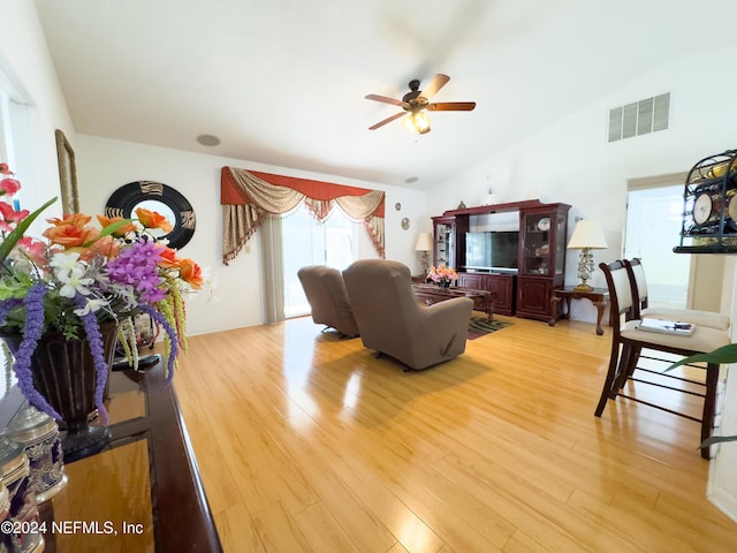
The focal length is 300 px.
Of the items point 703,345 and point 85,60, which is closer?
point 703,345

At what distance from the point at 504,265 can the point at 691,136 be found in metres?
2.46

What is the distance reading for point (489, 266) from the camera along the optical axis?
5008 millimetres

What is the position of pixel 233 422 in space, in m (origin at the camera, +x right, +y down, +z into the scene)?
(-0.87, 0.94, 1.94)

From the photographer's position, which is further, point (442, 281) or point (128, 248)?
point (442, 281)

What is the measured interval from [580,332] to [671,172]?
6.89 ft

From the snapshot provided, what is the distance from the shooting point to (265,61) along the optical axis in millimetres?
2623

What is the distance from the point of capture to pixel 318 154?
4277 millimetres

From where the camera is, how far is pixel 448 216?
17.9 feet

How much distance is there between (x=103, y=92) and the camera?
8.83ft

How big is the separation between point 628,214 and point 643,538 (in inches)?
155

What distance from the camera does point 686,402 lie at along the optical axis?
2.09 m

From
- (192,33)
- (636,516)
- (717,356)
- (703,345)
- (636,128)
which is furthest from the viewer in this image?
(636,128)

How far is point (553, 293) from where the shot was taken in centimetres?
407

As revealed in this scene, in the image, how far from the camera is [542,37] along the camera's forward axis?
9.10 feet

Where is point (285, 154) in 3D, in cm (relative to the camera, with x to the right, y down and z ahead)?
(-115, -168, 414)

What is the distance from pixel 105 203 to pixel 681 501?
16.6 ft

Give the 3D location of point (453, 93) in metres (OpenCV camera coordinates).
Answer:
(0.96, -2.08, 3.41)

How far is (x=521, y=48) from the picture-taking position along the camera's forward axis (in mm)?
2881

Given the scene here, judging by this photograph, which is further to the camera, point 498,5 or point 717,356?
point 498,5

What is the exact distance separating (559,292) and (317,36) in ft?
13.0

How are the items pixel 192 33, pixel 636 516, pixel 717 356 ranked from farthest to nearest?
pixel 192 33, pixel 636 516, pixel 717 356

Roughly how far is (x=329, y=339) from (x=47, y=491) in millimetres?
3078
